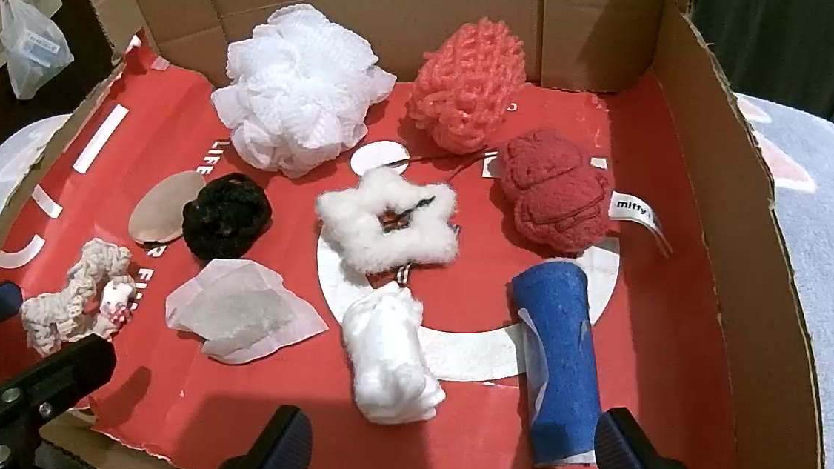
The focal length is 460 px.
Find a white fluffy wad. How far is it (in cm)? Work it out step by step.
Pixel: (388, 362)
Edge pixels: (350, 365), (422, 347)
Apparent size = √((422 - 350)² + (365 - 347)²) = 74 px
Physical size ≈ 2.7 cm
Distance = focal length · physical size / apparent size = 460 · 2.7 / 74 = 16.8 cm
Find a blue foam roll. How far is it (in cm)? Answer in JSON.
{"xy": [558, 362], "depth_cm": 15.3}
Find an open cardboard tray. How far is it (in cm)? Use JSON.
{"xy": [773, 295], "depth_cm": 10.6}
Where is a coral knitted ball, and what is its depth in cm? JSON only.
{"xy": [469, 88], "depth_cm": 19.8}
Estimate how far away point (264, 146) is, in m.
0.206
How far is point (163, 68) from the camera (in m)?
0.263
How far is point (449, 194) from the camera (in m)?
0.207
